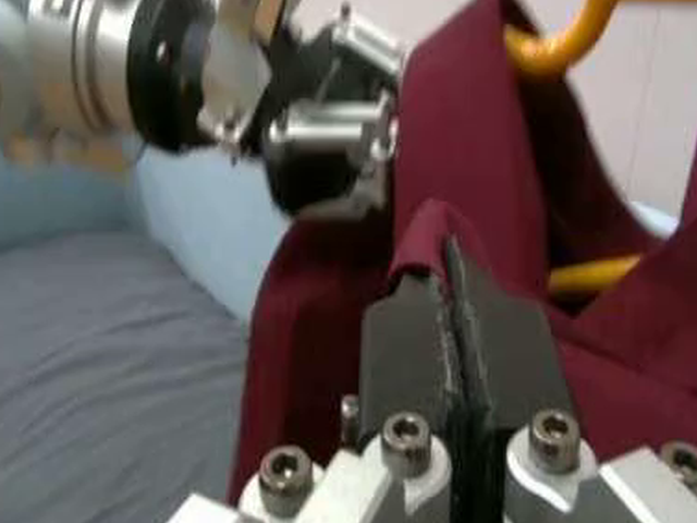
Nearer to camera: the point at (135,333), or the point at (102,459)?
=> The point at (102,459), it seems.
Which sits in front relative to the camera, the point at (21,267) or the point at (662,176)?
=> It looks like the point at (662,176) is nearer.
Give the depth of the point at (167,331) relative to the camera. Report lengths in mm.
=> 1097 mm.
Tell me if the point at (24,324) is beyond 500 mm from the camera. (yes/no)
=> Yes
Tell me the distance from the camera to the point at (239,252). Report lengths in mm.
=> Estimated at 1182 mm.
